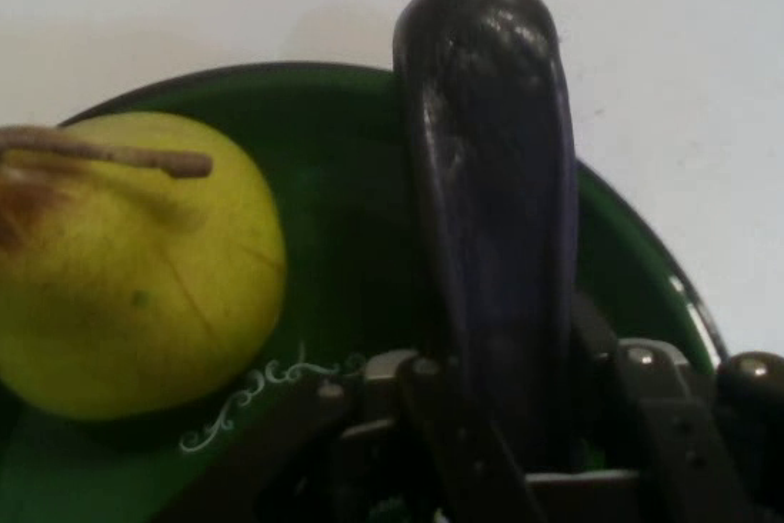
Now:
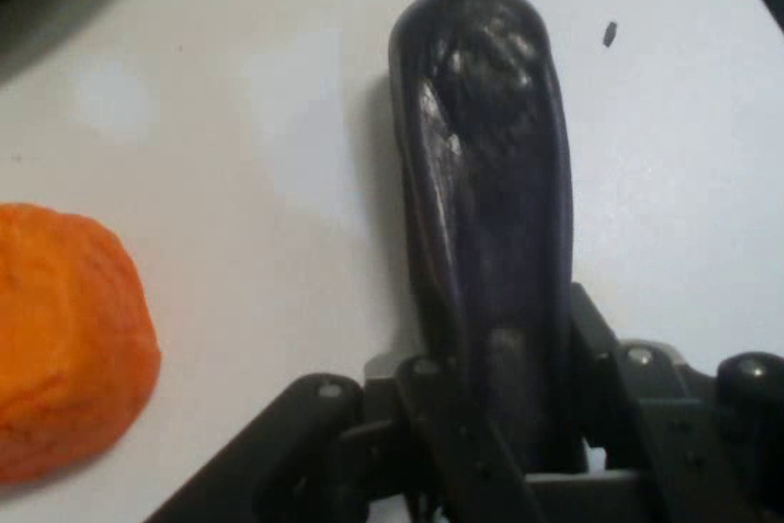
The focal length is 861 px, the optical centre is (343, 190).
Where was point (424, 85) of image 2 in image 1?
moved
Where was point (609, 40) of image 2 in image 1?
out of view
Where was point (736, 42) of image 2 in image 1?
out of view
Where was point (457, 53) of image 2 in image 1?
moved
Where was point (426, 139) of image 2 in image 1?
moved
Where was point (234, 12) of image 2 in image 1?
out of view
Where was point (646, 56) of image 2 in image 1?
out of view
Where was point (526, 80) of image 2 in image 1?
moved
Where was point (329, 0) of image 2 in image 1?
out of view
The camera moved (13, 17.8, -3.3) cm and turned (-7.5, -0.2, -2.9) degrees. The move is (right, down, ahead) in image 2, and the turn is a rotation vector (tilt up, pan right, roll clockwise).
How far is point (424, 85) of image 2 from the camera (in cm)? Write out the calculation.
Match in image 1: it moved, so can't triangulate
Depth: about 17.6 cm
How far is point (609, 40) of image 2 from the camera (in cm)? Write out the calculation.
Match in image 1: out of view, so can't triangulate
Depth: about 24.0 cm
